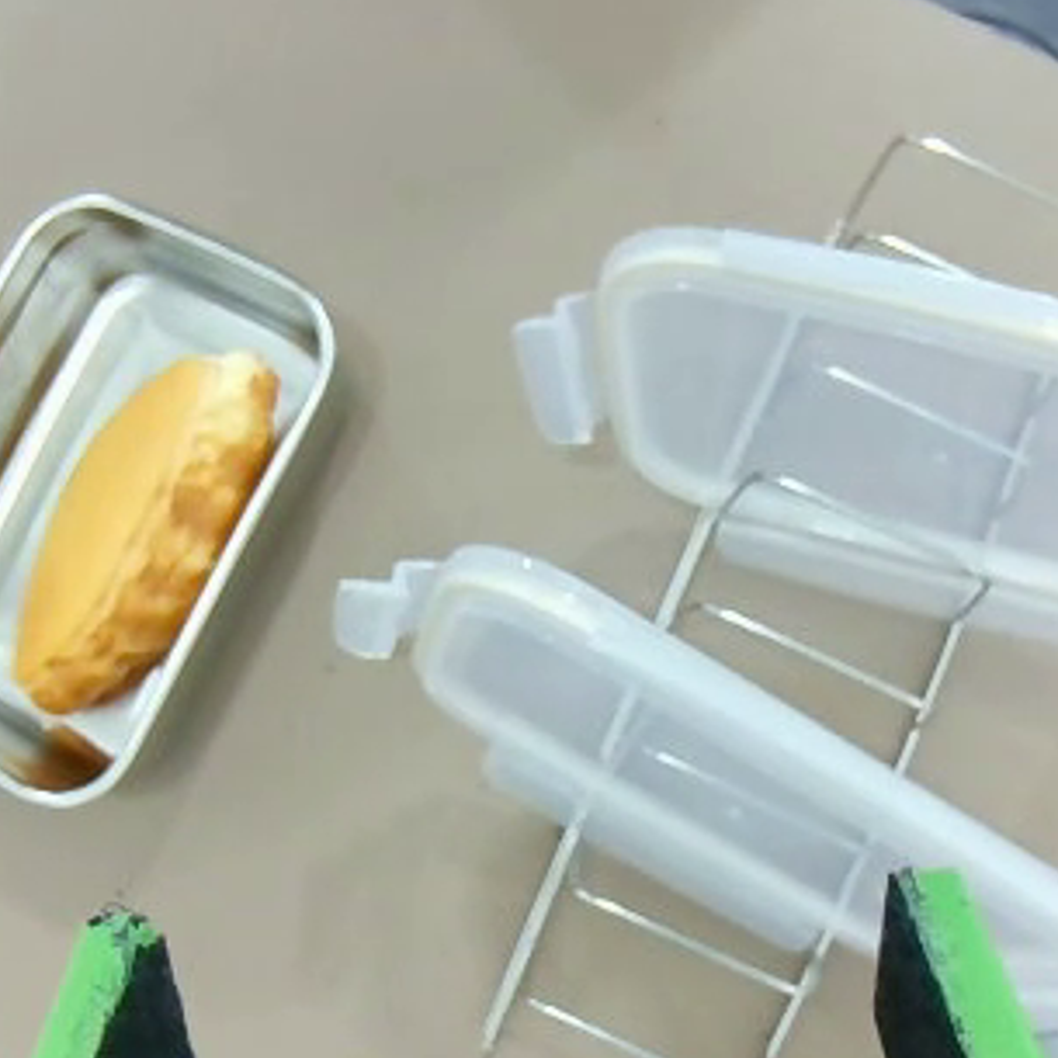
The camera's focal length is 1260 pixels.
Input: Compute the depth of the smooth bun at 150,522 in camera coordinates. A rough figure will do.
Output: 40 centimeters
